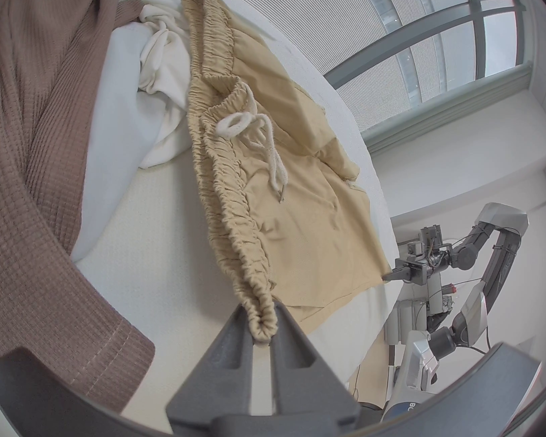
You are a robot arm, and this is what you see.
**Question:** Find the real distance, not the image one, between pixel (185,104) and pixel (390,164). Report lengths in m.
**Answer:** 2.267

**Question:** pixel (185,104) or pixel (390,164) nearer to camera
**Answer:** pixel (185,104)

**Question:** I'm trying to figure out how much farther back pixel (409,227) is than pixel (340,285). Any idea (m)?
**Answer:** 1.769

**Question:** Estimate the true distance between pixel (183,356) and pixel (315,189). Report lengths in m.
**Answer:** 0.246

